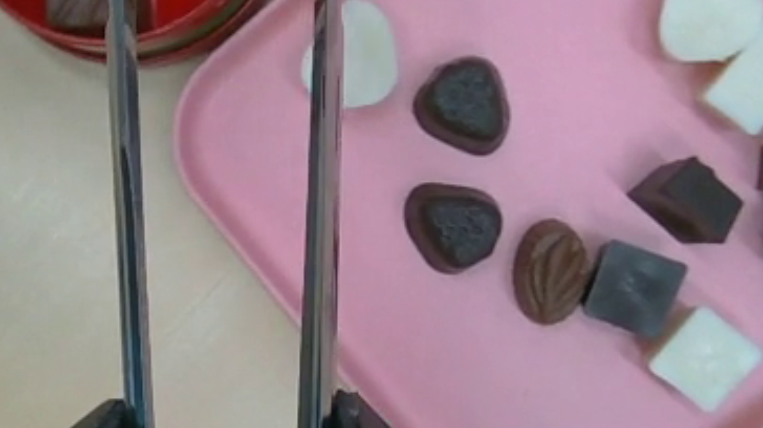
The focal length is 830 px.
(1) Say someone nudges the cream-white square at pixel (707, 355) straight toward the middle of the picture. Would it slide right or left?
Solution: left
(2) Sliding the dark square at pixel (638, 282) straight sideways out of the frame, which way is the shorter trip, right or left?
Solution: right
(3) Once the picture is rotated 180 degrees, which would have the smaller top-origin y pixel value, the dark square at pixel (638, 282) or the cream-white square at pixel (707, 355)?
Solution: the cream-white square
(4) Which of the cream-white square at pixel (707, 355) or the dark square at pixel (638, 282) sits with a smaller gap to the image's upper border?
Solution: the dark square
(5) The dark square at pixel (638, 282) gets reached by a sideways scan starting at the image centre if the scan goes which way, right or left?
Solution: right
